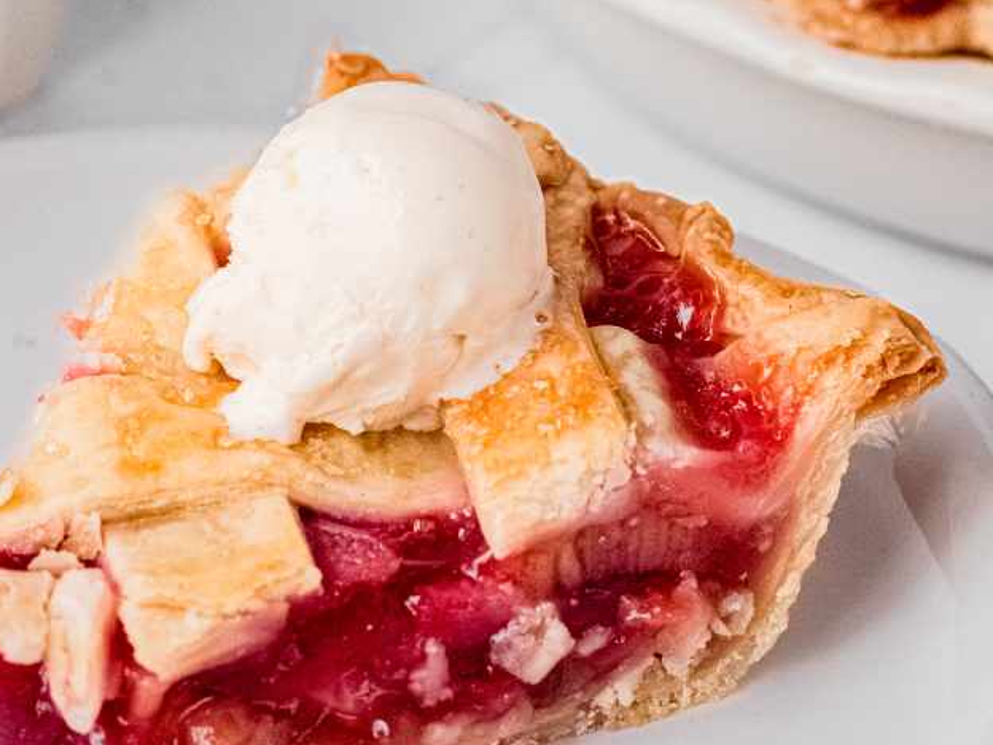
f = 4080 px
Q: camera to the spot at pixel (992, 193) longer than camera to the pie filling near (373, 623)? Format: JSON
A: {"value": true}
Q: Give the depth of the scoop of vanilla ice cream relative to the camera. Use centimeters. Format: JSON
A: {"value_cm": 45.5}
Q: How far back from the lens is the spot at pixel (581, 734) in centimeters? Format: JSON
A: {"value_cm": 46.2}
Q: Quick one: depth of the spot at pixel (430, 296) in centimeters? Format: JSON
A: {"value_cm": 45.6}
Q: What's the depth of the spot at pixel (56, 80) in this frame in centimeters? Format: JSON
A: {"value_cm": 62.6}
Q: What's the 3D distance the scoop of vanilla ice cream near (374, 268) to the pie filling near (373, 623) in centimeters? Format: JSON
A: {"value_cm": 4.0}
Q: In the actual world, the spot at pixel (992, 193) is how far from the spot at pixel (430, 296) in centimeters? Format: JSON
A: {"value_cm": 12.6}
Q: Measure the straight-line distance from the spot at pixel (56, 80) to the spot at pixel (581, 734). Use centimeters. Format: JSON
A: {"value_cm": 19.7}
